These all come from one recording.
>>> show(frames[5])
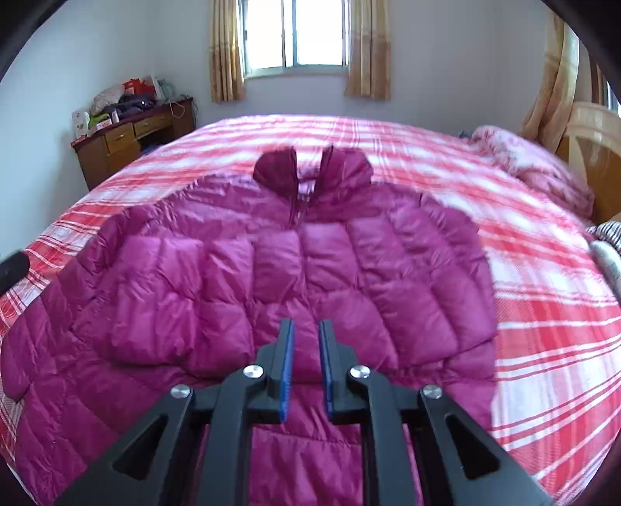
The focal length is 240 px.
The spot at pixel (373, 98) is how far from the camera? 1413 mm
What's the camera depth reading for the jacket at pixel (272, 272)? 195 mm
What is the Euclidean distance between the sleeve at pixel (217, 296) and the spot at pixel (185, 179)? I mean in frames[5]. 377 mm
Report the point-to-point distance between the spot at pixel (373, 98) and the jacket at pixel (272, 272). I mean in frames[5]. 1841 mm
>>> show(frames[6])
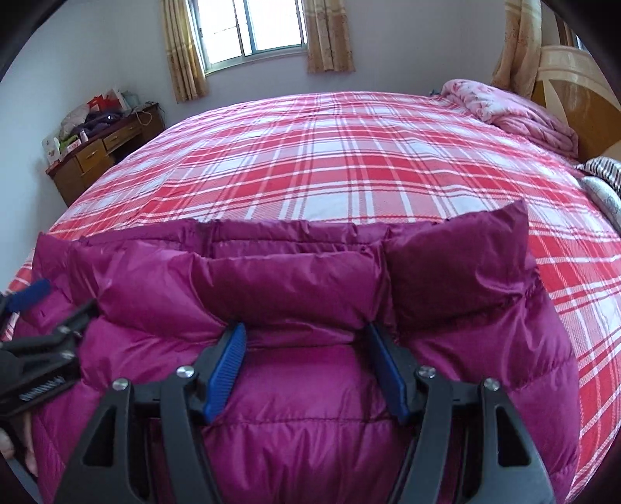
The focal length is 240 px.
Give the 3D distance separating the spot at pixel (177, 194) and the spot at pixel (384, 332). 322 mm
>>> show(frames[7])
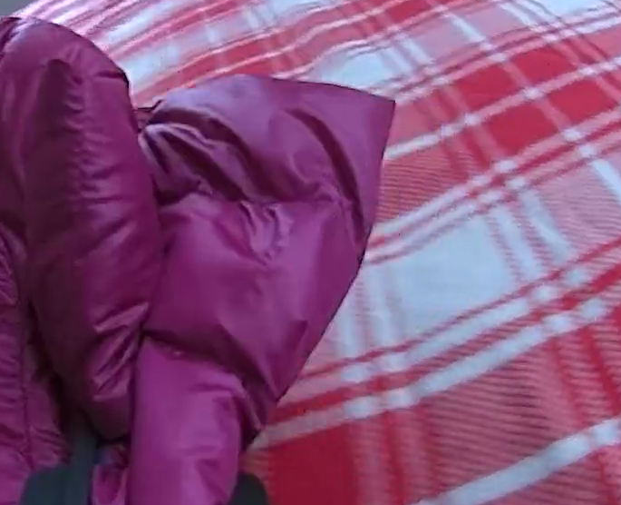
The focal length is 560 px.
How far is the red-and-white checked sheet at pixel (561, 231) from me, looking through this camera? 180 mm
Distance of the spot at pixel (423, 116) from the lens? 252 mm
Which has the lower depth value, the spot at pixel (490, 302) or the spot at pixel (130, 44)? the spot at pixel (490, 302)
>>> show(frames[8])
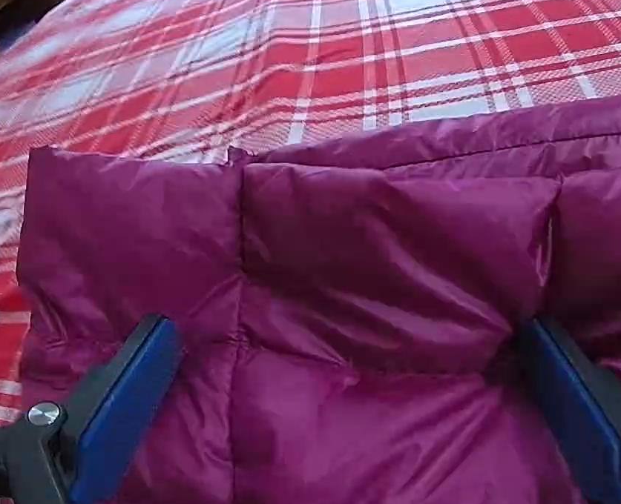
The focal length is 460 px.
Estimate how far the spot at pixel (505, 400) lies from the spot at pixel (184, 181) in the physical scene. 109 mm
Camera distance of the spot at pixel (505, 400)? 110 mm
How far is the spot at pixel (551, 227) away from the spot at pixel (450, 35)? 186 mm
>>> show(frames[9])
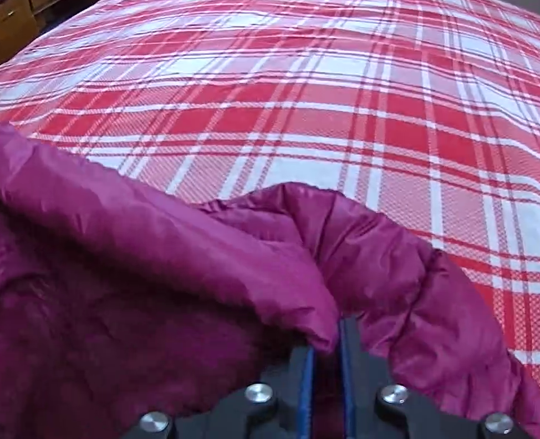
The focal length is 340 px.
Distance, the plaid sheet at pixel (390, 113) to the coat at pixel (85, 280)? 227 mm
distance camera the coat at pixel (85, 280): 142 mm
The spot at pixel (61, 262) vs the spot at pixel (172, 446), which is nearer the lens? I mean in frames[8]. the spot at pixel (172, 446)
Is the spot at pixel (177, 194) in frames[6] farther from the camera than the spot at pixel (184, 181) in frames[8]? yes
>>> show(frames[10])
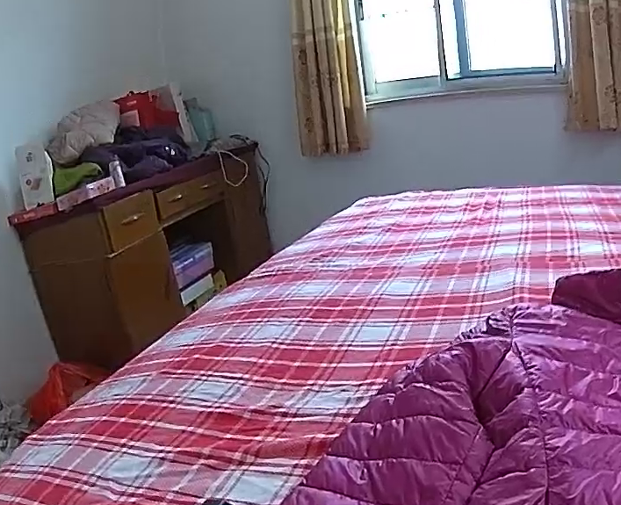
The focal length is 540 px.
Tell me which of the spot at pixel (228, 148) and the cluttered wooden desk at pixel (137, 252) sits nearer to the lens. the cluttered wooden desk at pixel (137, 252)
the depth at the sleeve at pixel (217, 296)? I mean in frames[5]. 183 mm
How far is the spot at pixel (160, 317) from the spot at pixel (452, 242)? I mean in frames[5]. 265 mm
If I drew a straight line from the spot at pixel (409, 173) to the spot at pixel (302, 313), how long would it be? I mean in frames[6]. 235 mm
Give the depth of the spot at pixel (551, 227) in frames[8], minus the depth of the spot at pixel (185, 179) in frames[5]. -333 mm
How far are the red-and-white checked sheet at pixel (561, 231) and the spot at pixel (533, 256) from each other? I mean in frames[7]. 16 mm
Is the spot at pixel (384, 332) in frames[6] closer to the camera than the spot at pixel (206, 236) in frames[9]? yes
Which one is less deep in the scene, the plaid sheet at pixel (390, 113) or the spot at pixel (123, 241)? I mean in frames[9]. the spot at pixel (123, 241)
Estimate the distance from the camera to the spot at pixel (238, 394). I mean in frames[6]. 94 mm
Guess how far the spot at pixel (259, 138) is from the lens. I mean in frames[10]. 2719 mm
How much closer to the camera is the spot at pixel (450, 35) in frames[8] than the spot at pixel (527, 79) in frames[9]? 47 mm
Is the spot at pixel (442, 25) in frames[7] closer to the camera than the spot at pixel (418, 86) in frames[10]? yes
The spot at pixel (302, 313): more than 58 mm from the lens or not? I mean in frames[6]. yes
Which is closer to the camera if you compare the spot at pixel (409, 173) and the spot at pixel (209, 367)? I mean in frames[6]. the spot at pixel (209, 367)
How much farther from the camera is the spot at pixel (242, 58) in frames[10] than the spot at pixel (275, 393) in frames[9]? 2578 mm
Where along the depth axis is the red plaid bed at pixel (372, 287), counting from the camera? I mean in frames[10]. 876 mm
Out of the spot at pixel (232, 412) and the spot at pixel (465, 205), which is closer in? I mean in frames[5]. the spot at pixel (232, 412)
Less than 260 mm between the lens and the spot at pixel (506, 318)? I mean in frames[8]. yes
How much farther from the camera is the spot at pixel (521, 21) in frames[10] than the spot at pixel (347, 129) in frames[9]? 1903 mm
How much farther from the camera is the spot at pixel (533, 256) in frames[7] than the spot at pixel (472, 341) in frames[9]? 73 mm
